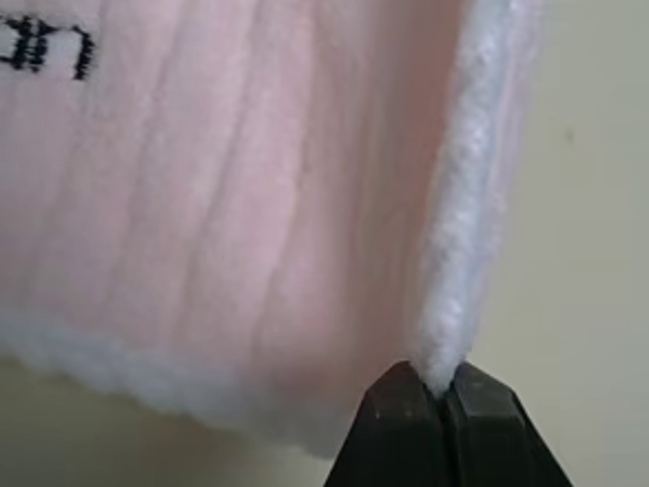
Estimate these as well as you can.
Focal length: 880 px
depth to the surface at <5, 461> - 167 mm
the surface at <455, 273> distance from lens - 151 mm
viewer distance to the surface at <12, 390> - 167 mm
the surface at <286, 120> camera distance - 189 mm
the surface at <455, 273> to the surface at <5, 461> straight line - 93 mm
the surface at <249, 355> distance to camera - 185 mm
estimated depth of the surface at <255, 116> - 189 mm
